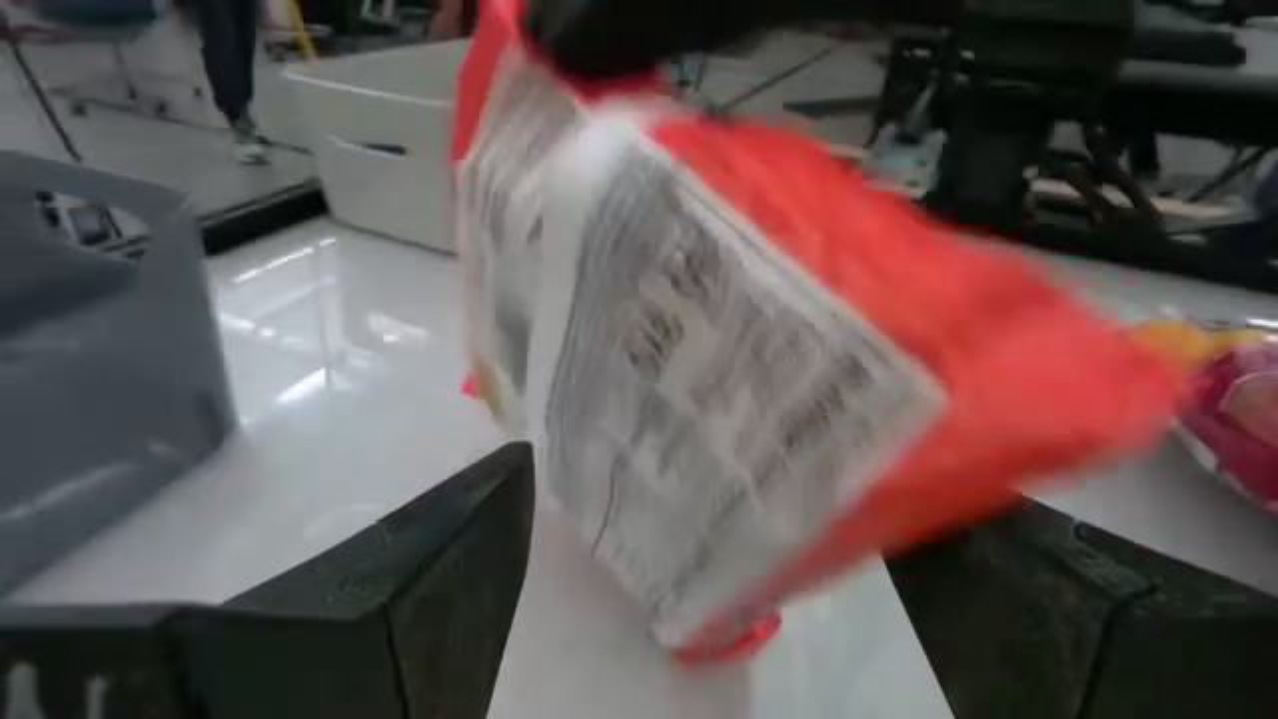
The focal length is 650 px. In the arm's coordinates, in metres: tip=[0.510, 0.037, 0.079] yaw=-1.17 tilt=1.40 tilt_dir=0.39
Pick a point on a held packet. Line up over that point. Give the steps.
Held packet: at (739, 360)
Where the gripper would land: (703, 478)
Gap right in the image ≈ 0.000 m
Gap up in the image ≈ -0.013 m (as if seen from straight overhead; perspective puts the point's pixel above the landing spot)
Image right, in the arm's axes = (cos(yaw), sin(yaw)) = (cos(-1.17), sin(-1.17)) = (0.390, -0.921)
Image up, in the arm's axes = (-sin(yaw), cos(yaw)) = (0.921, 0.390)
Move = gap right × image right + gap up × image up = 0.000 × (0.390, -0.921) + (-0.013) × (0.921, 0.390) = (-0.012, -0.005) m
New position = tip + move = (0.510, 0.037) + (-0.012, -0.005) = (0.498, 0.032) m
Length of the move = √((-0.012)² + (-0.005)²) = 0.013 m
Lined up already (within 0.02 m)? 0.013 < 0.02, so yes
